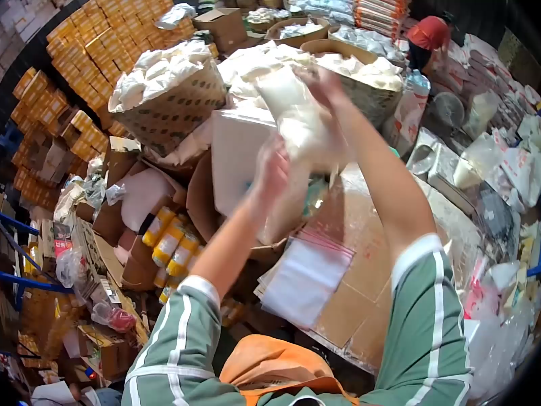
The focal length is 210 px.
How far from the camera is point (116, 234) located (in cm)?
115.8

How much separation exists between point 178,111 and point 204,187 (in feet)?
1.42

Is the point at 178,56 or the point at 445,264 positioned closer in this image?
the point at 445,264

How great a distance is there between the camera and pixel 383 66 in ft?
3.68

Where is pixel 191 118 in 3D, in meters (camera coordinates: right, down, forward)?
(-0.426, -0.456, 1.005)

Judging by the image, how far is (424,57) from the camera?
120.6 centimetres

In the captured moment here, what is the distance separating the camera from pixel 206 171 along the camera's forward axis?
1079 mm

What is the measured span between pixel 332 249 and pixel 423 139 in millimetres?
813

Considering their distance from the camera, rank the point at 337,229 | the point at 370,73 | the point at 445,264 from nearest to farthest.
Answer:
the point at 445,264 < the point at 337,229 < the point at 370,73

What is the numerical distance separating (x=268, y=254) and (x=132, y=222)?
85.1 centimetres

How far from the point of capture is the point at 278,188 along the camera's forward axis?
43.5cm

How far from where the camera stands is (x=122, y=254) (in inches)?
41.79

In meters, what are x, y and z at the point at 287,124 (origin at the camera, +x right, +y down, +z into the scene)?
(0.038, -0.172, 0.435)

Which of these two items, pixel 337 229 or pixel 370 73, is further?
pixel 370 73

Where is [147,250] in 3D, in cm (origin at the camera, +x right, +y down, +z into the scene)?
(-70.6, 28.5, 103.7)

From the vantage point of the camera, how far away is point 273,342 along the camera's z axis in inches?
24.66

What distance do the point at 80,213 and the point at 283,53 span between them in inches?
73.05

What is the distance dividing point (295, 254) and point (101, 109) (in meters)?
2.82

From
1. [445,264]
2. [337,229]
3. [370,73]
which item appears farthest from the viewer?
[370,73]

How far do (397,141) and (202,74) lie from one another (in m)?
1.47

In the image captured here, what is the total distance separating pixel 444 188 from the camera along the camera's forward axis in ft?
2.46

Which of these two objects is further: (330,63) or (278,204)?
(330,63)

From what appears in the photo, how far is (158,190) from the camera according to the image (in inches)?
40.46
